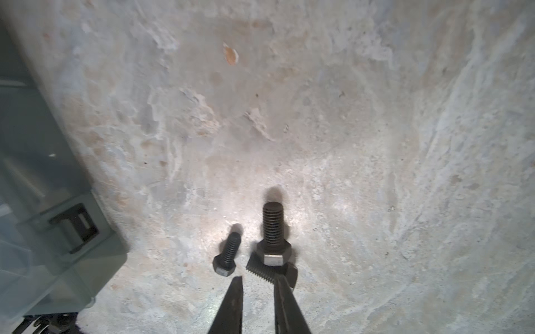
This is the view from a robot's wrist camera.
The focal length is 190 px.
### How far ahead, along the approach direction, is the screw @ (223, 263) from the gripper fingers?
About 1.9 inches

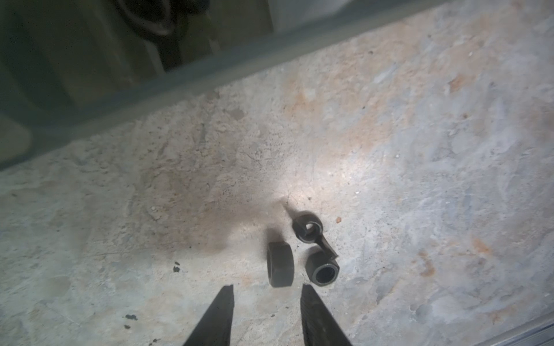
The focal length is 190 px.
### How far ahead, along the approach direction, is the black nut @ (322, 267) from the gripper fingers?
About 0.8 inches

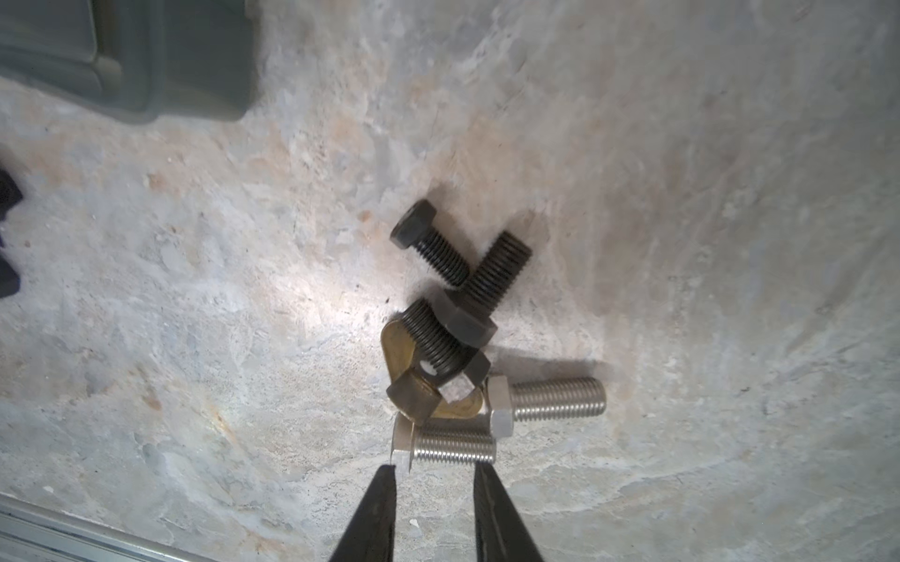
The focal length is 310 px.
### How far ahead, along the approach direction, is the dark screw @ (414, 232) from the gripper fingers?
About 1.9 inches

